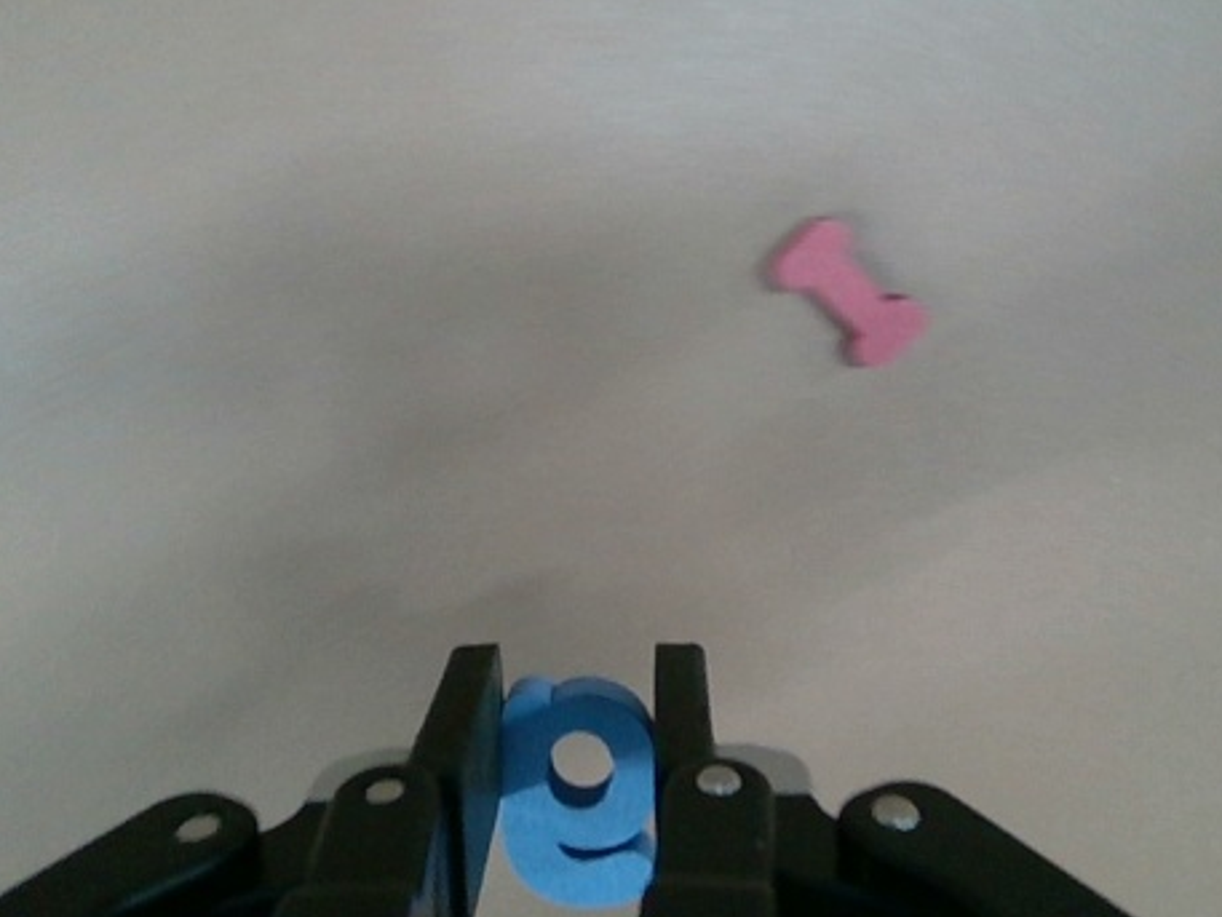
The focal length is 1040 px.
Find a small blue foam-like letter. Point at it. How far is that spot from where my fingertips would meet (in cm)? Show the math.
Where the fingertips would meet: pixel (576, 699), depth ≈ 16.4 cm
Small blue foam-like letter: pixel (576, 840), depth ≈ 14.5 cm
Ahead = object depth − fingertip depth = 14.5 − 16.4 = -1.9 cm
Right of the fingertips ≈ 0.1 cm
Down from the fingertips ≈ 1.3 cm
Total distance = √(ahead² + right² + down²) = √((-1.9)² + 0.1² + 1.3²) = 2.3 cm
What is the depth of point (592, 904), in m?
0.148
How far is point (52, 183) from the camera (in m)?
0.210
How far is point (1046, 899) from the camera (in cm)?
9.5
